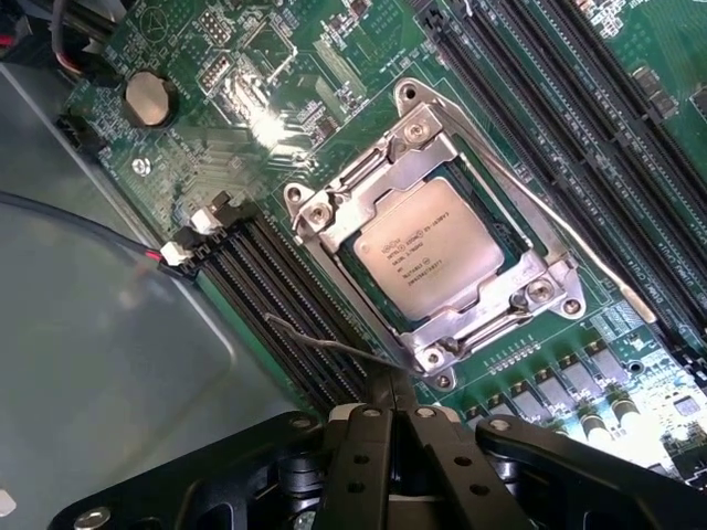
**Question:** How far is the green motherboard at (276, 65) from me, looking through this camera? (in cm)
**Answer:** About 16.0 centimeters from the camera.

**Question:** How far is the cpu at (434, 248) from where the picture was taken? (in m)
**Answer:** 0.155 meters.

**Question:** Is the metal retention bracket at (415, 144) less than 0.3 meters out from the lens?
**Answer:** yes

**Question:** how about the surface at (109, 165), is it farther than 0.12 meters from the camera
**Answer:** yes

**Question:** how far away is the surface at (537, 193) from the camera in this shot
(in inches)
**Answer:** Maybe 5.8 inches.

